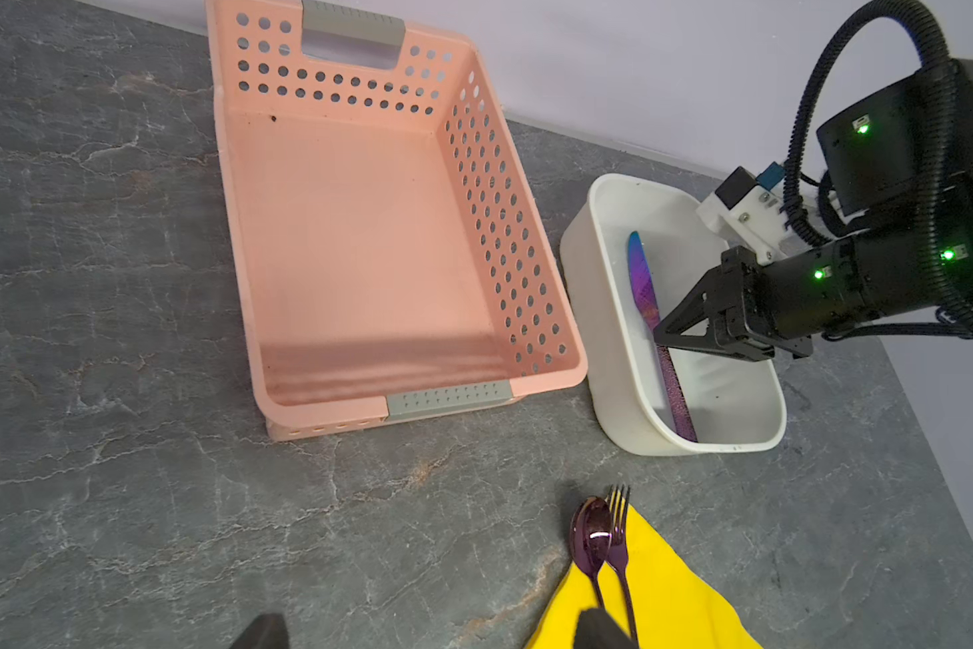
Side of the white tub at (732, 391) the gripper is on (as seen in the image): left
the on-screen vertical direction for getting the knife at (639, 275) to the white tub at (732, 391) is down
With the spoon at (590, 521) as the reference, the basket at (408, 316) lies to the left in the picture.
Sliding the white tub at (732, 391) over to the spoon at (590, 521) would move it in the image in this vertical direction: down.
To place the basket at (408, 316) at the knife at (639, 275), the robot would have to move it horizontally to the right in the image.
